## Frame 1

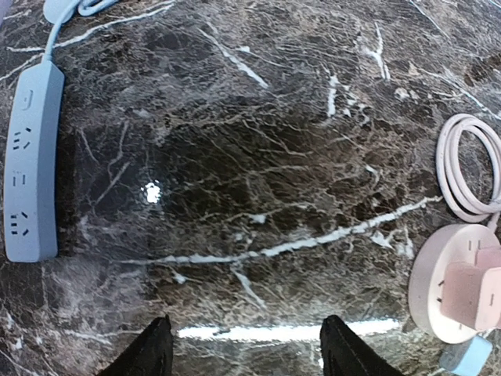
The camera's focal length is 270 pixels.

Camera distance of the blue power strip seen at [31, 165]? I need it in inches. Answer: 6 inches.
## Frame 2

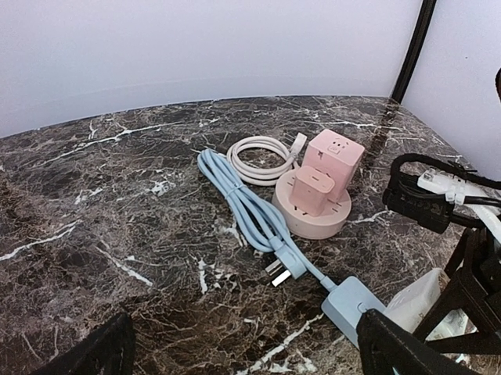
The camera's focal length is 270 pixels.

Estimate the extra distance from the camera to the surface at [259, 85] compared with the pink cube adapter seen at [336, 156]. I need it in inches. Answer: 12 inches.
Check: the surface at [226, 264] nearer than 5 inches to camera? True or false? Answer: False.
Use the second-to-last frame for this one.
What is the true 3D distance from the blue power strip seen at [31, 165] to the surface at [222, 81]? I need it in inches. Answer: 7 inches.
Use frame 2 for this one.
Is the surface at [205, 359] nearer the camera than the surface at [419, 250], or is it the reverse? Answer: The surface at [205, 359].
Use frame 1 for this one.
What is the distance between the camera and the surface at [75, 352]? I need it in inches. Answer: 7 inches.
